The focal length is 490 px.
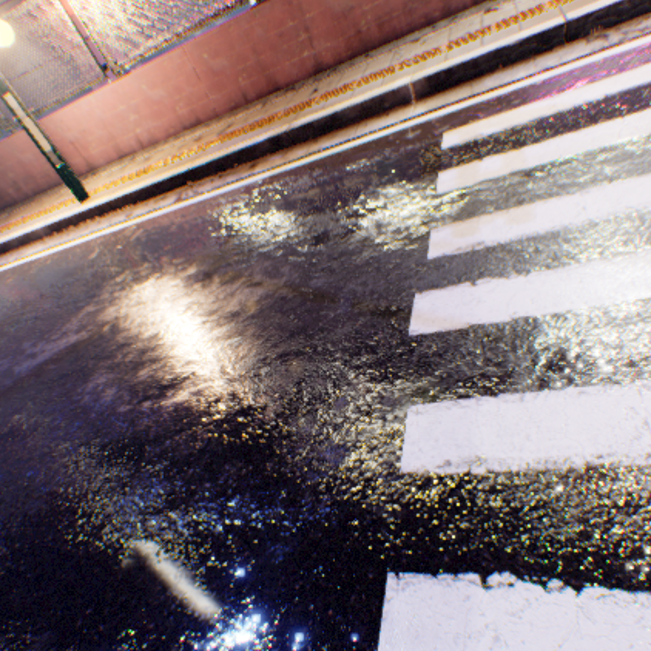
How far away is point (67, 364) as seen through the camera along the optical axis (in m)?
3.79

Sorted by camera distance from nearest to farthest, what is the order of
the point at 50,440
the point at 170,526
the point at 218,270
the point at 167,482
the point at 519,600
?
the point at 519,600 < the point at 170,526 < the point at 167,482 < the point at 50,440 < the point at 218,270

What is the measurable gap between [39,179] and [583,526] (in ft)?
33.8

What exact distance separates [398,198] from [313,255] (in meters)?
0.76

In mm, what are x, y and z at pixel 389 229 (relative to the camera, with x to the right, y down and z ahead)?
(424, -625, 3369)

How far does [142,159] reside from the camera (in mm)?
8059

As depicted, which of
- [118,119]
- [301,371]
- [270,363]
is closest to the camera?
[301,371]

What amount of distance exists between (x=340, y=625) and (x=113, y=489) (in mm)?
1464

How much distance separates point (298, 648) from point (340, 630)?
144mm

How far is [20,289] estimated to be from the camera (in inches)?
237

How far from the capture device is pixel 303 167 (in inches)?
203

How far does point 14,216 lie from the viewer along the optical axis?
9077mm

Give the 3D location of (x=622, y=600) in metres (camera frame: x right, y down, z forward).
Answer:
(0.78, 0.72, 1.23)

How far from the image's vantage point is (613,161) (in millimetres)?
2909

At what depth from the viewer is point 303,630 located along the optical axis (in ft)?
4.87

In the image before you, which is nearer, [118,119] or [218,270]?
[218,270]

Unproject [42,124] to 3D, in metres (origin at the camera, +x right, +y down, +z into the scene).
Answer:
(-4.66, -3.26, 8.47)

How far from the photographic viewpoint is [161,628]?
66.3 inches

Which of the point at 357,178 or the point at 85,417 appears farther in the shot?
the point at 357,178

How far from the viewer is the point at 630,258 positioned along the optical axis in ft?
7.32

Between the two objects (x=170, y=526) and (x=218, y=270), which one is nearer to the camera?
(x=170, y=526)

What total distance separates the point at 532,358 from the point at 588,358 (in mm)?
199

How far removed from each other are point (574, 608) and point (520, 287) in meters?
1.48
